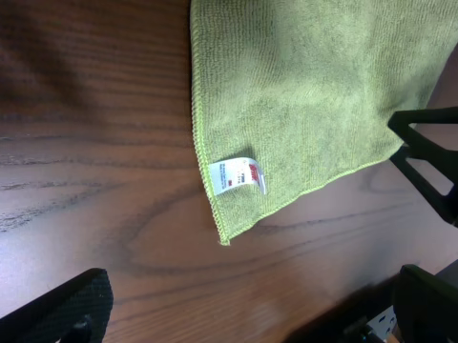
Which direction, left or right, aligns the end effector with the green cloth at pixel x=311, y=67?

Right, judging by the image.

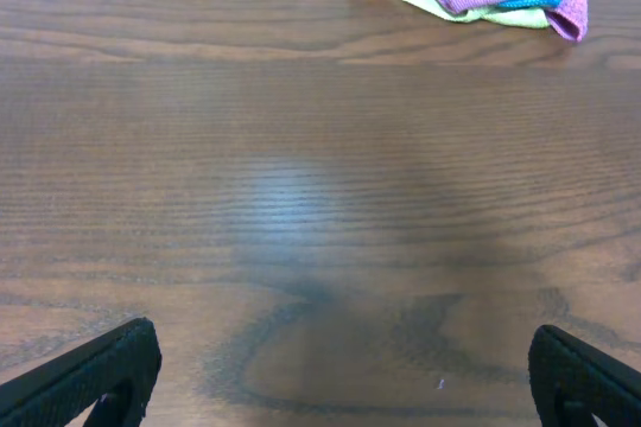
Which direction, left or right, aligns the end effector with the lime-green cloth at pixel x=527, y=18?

Right, judging by the image.

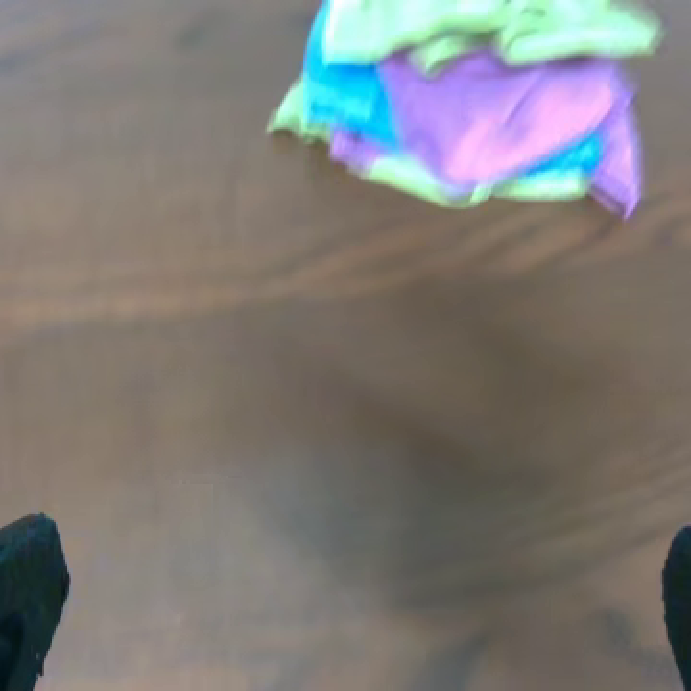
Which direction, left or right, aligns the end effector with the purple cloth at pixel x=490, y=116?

Right, judging by the image.

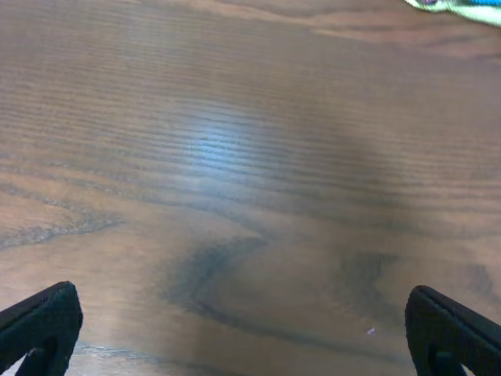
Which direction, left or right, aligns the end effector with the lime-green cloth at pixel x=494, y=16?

Right, judging by the image.

